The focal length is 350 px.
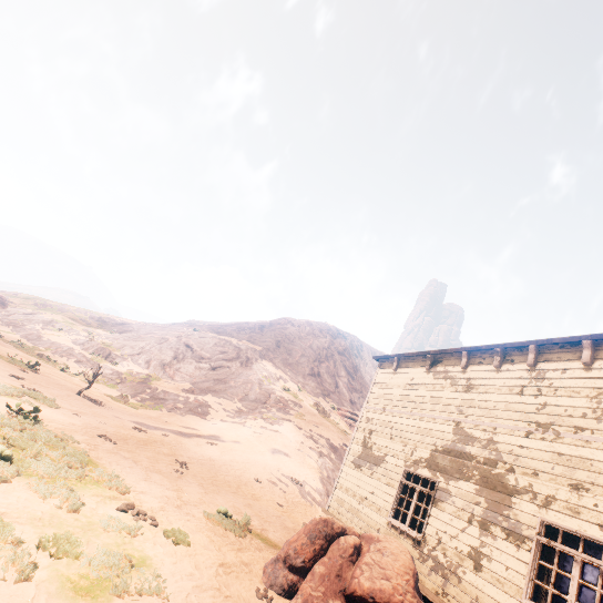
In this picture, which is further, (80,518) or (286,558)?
(286,558)

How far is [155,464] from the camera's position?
11.7 m

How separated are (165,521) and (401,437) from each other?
7.31 metres

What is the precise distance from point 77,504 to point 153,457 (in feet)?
23.2

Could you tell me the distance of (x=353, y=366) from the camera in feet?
195

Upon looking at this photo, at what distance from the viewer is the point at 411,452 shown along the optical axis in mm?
10560

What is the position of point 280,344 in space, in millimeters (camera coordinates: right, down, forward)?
(-3221, 6753, 52392)

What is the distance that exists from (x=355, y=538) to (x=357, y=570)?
0.76 m

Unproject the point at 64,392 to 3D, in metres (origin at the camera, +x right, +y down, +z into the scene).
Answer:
(-11.84, 4.68, 16.76)

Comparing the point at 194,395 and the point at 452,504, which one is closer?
the point at 452,504

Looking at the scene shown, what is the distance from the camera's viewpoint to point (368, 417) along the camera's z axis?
13.4 metres

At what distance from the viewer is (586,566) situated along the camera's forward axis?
13.8 meters

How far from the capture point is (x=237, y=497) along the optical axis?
42.5ft

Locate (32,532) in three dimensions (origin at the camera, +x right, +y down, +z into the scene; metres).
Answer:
(-3.86, 3.35, 4.68)

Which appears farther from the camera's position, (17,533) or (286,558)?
(286,558)

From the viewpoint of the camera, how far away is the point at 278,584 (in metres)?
6.63

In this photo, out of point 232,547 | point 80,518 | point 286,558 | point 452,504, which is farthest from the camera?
point 452,504

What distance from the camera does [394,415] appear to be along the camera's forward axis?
12.2m

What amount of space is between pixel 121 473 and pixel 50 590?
19.3ft

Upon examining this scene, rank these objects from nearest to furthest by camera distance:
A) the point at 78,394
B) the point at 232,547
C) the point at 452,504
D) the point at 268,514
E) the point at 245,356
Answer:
the point at 232,547 → the point at 452,504 → the point at 268,514 → the point at 78,394 → the point at 245,356

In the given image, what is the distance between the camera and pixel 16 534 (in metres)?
4.46

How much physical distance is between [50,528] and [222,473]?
1063 cm

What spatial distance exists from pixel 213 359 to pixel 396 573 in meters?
34.7
